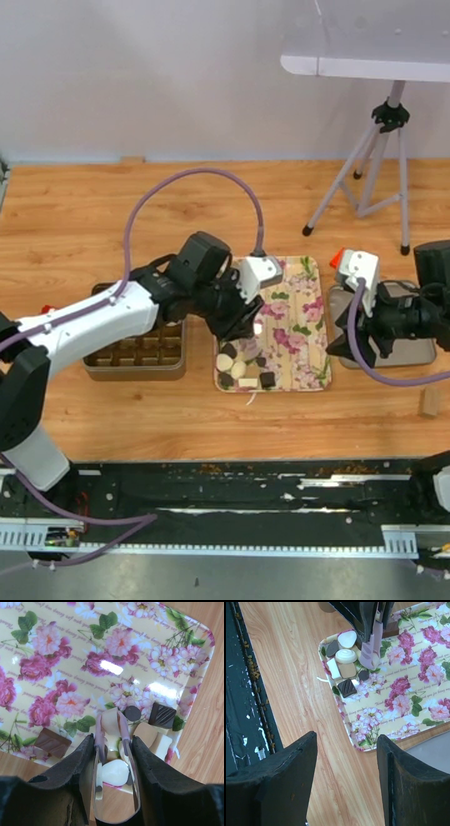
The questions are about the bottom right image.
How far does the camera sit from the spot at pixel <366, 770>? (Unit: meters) 0.343 m
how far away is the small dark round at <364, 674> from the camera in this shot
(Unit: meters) 0.350 m
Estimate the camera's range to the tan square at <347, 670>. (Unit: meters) 0.352 m
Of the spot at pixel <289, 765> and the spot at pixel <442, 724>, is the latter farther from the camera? Yep
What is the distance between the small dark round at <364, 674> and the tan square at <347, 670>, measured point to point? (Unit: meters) 0.029 m
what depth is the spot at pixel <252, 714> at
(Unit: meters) 0.380 m
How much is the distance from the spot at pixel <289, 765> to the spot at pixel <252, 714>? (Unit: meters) 0.320 m
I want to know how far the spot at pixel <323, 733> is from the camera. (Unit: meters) 0.359 m
